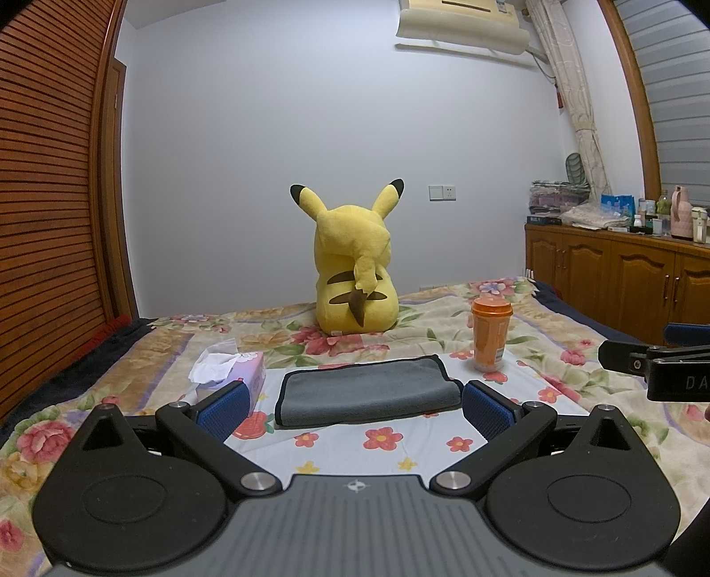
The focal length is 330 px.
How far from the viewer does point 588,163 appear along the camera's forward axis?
4.717 feet

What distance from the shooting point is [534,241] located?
1818 millimetres

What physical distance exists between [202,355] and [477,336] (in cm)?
49.9

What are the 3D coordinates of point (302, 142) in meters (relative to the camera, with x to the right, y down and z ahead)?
(-0.308, -0.909, 1.647)

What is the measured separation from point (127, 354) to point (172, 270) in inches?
47.60

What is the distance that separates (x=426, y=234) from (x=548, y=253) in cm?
74.8

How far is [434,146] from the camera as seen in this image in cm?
173.0

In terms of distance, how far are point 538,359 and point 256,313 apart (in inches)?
34.76

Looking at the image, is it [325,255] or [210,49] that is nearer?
[325,255]

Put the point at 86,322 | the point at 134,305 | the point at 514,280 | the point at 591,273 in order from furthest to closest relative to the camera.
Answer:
the point at 134,305 → the point at 591,273 → the point at 514,280 → the point at 86,322

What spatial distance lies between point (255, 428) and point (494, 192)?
6.261ft

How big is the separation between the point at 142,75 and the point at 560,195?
8.766 ft

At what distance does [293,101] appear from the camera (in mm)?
1572

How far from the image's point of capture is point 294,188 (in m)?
0.973

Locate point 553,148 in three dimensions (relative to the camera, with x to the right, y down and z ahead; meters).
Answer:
(1.323, -1.085, 1.771)

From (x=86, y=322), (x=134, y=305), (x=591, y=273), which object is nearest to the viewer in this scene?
(x=86, y=322)

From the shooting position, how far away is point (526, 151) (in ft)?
5.812

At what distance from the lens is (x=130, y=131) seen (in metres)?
1.457

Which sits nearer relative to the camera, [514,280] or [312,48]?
[514,280]

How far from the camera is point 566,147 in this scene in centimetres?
174.5

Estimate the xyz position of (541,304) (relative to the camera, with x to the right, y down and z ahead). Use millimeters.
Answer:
(621, -10, 1005)

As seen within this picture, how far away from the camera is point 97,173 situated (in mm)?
709

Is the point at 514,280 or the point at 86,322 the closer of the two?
the point at 86,322
